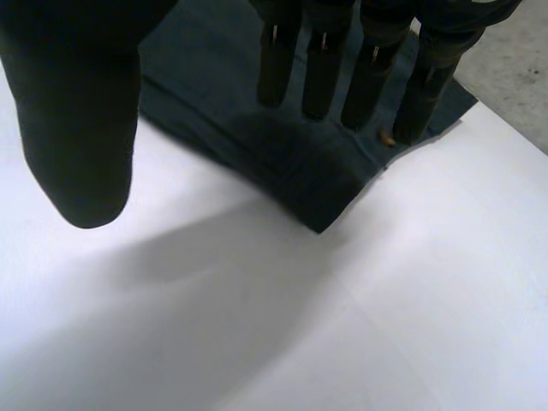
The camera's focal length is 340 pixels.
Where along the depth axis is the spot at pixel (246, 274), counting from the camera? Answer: About 184 mm from the camera.
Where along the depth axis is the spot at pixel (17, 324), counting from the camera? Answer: About 143 mm from the camera.
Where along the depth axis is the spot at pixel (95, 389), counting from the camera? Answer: About 139 mm from the camera.
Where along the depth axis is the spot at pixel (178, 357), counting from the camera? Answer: About 154 mm from the camera.
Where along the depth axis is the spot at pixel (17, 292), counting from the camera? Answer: About 149 mm from the camera.
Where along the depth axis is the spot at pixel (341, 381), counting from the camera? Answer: About 169 mm from the camera.
